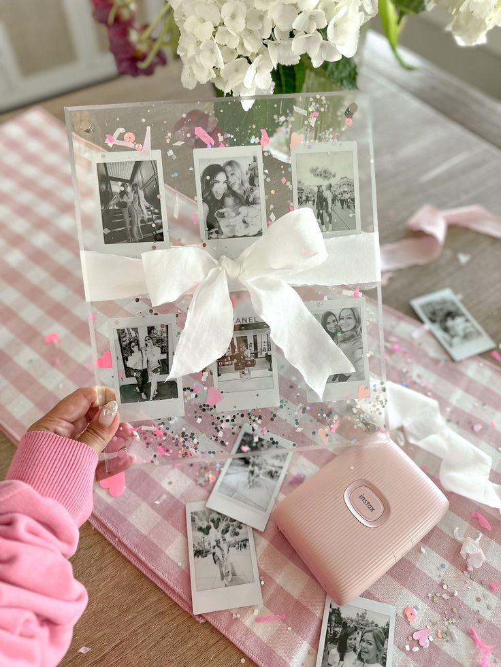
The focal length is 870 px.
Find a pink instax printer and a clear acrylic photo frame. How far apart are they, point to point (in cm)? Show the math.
Pink instax printer: at (360, 515), depth ≈ 67.9 cm
Clear acrylic photo frame: at (185, 230), depth ≈ 69.9 cm
Difference in the image plane ≈ 26.5 cm
Depth difference = 69.9 - 67.9 = 2.0 cm
Total distance = √(difference in the image plane² + depth difference²) = √(26.5² + 2.0²) = 26.6 cm
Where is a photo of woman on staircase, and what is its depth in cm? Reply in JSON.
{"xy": [131, 200], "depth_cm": 67.6}
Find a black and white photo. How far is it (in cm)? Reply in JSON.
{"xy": [220, 561], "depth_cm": 68.9}
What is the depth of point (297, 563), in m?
0.69
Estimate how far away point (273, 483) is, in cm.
72.9
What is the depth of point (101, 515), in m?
0.72
